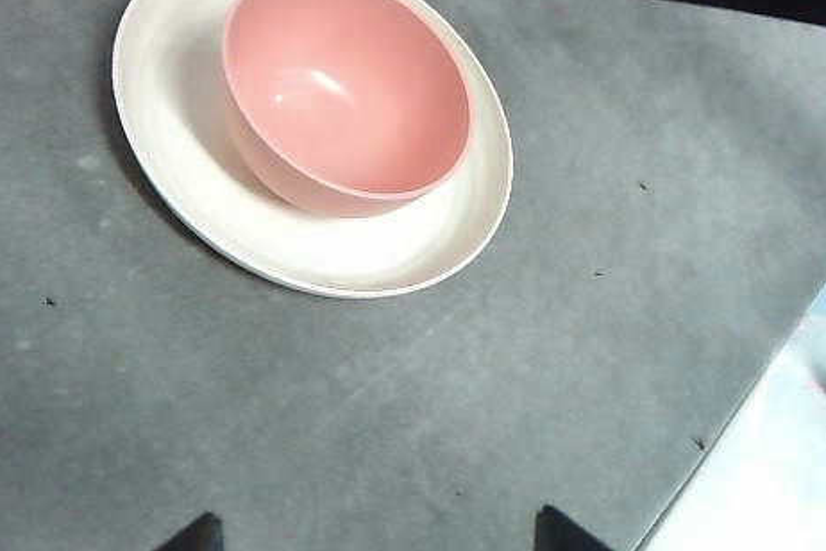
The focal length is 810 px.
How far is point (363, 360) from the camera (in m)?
0.378
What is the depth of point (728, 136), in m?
0.556
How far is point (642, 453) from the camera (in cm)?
42.3
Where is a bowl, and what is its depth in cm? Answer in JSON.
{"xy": [351, 106], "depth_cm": 42.3}
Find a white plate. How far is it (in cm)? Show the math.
Pixel: (406, 249)
Edges: (120, 23), (502, 214)
Span in pixels = √((502 - 120)² + (214 - 23)²) = 427 px
True span ≈ 20.3 cm
Distance = focal length · true span / span in pixels = 810 · 20.3 / 427 = 38.5 cm
